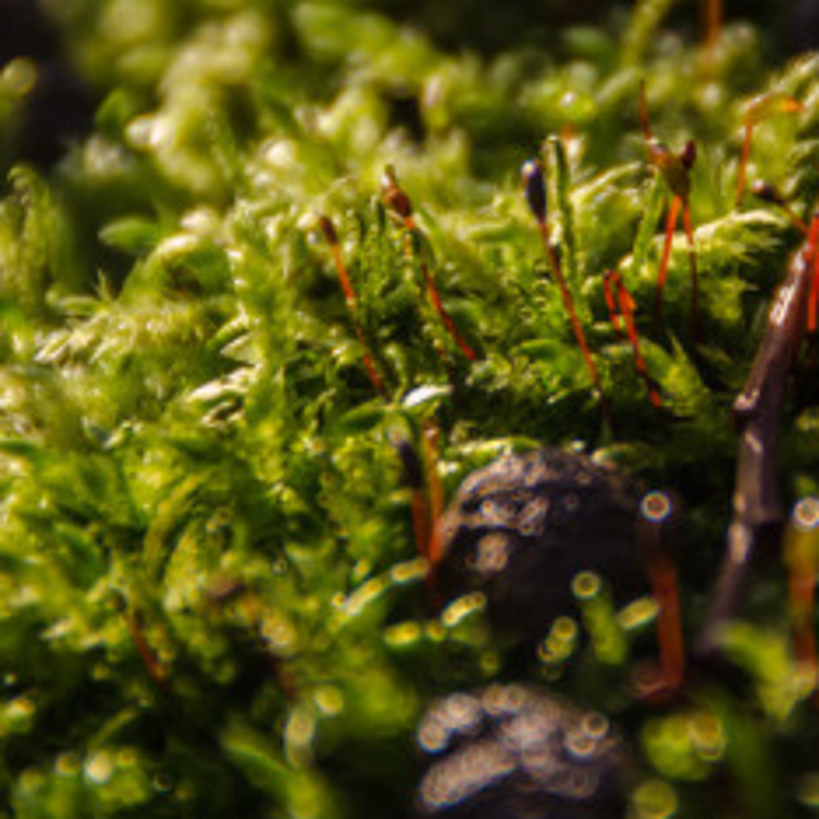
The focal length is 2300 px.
What is the maximum extent of the reddish sporophyte stalk at pixel x=558, y=274? 1.3 centimetres
please estimate depth for the reddish sporophyte stalk at pixel x=558, y=274 11.4 centimetres
